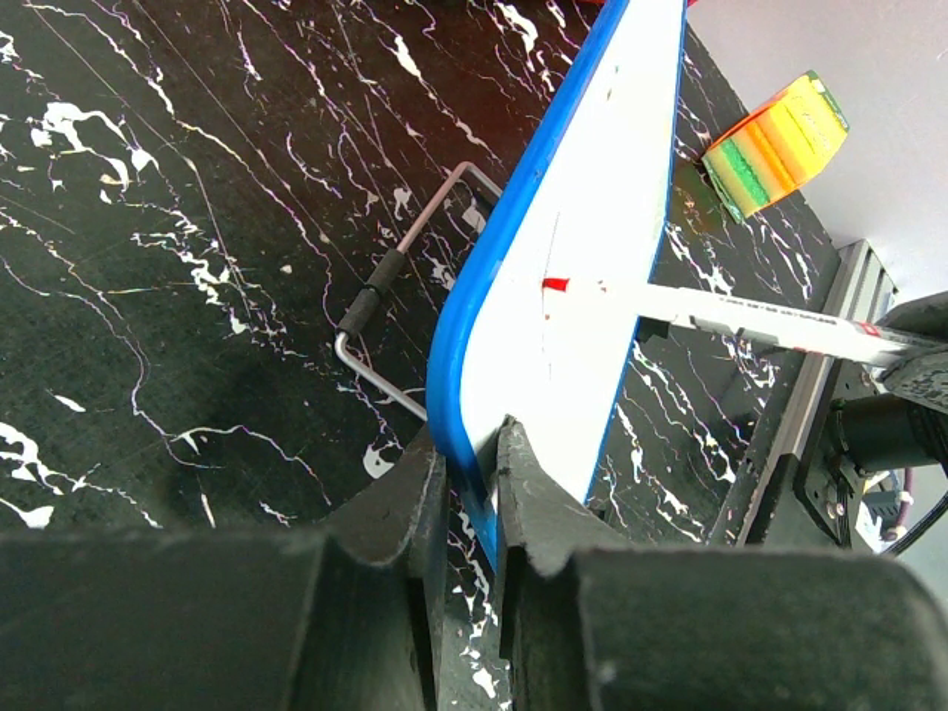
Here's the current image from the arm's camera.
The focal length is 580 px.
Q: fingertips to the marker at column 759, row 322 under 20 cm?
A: Yes.
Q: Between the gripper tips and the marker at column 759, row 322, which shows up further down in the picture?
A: The gripper tips.
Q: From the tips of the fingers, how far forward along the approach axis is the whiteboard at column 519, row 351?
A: About 1.2 cm.
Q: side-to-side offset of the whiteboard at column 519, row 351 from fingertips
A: Right by 1.2 cm.
